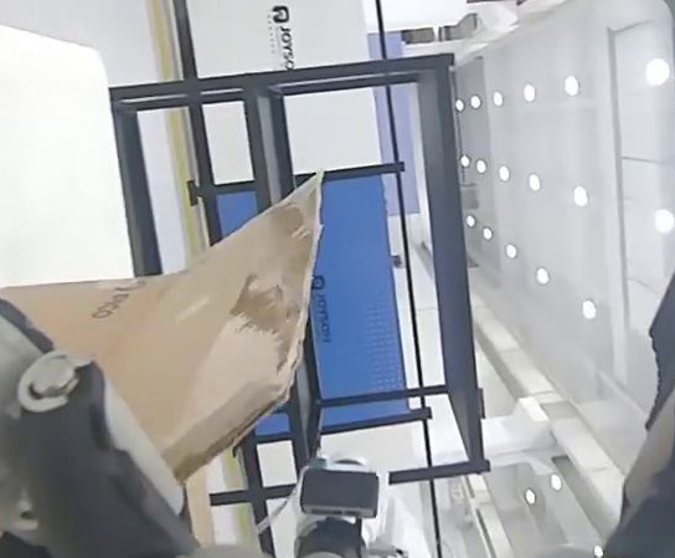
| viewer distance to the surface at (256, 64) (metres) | 3.12 |
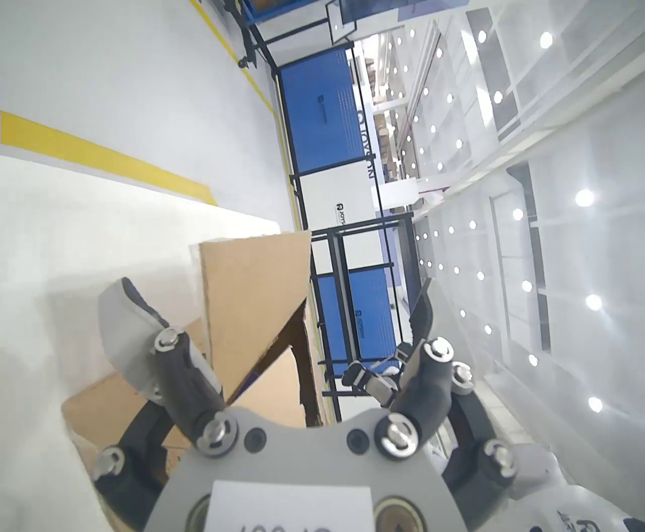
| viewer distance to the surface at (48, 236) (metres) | 0.21 |
